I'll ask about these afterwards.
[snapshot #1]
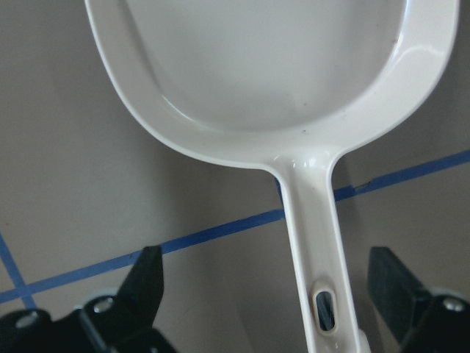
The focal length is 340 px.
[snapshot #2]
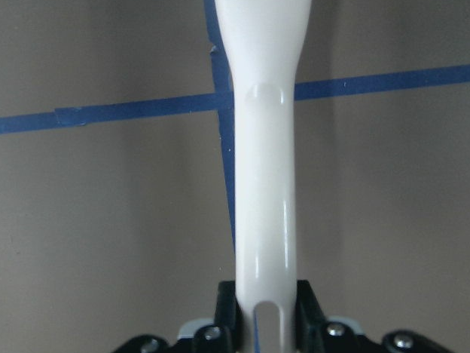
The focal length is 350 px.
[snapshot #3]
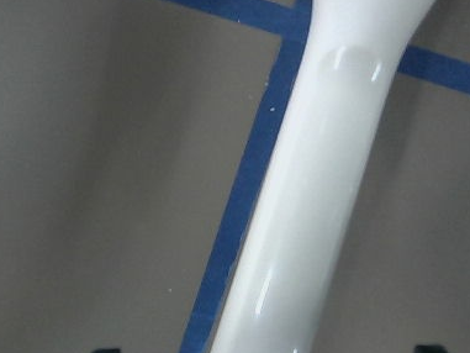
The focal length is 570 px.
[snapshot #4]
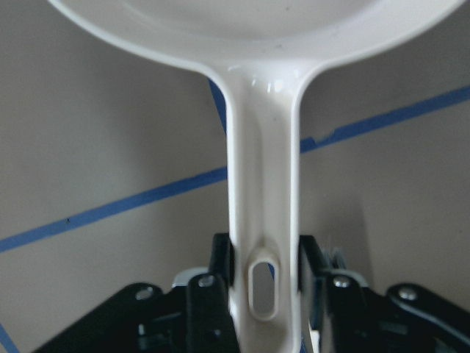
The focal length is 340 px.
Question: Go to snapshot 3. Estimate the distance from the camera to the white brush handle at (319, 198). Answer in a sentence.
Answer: I'd estimate 14.0 centimetres.

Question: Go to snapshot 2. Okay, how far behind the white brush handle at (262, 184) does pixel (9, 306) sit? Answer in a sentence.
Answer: Pixel (9, 306) is farther by 12.5 centimetres.

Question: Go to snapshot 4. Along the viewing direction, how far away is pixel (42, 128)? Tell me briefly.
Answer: About 24.6 centimetres.

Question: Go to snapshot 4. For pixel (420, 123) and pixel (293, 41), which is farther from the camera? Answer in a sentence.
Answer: Pixel (420, 123) is farther.

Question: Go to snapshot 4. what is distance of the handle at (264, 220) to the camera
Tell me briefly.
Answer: Estimated at 16.3 centimetres.

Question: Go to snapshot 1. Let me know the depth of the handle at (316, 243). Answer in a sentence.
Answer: I'd estimate 22.2 centimetres.

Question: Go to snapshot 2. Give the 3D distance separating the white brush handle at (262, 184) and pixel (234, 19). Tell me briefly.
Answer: Looks like 6.2 centimetres.

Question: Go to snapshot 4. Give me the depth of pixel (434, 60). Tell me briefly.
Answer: Approximately 23.7 centimetres.

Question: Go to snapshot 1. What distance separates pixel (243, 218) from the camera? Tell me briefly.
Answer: Somewhere near 27.9 centimetres.

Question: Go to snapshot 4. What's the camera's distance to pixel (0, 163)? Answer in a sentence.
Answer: I'd estimate 24.7 centimetres.

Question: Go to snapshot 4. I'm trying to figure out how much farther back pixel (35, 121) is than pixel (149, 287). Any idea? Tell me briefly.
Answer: Roughly 13.8 centimetres farther from the camera.

